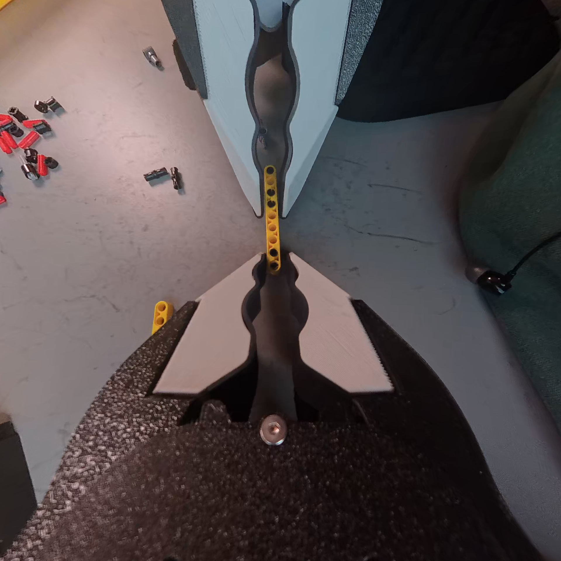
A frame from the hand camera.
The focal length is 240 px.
How far does the spot at pixel (11, 489) lie from the point of view of this shot? Report lengths in m. Tell me briefly.

About 0.120m from the camera.

What's the distance to the spot at pixel (230, 55) from the camera position? Report lengths in m. Tell me briefly.

Around 0.105m.

Depth to the spot at pixel (536, 469), please. Report lengths in m. Tell me briefly.

Approximately 0.124m.

How far away does the cabled earbud at (491, 280) sit from the point where this was shot? Report lengths in m. Tell me briefly.

0.126m.

Which is more close to camera, the spot at pixel (556, 296) or the spot at pixel (418, 256)? Tell me briefly.

The spot at pixel (556, 296), by the look of it.

What is the direct line distance between the cabled earbud at (491, 280) and the spot at pixel (143, 318)? Report lengths in m. Tell me briefly.

Just about 0.203m.

closer one? the spot at pixel (143, 318) / the spot at pixel (24, 144)
Answer in a sentence.

Pretty sure it's the spot at pixel (143, 318).

I'd like to know the distance between the spot at pixel (556, 296) and the spot at pixel (536, 469). Report lengths in m. Tell me briefly.

About 0.093m, straight-line.

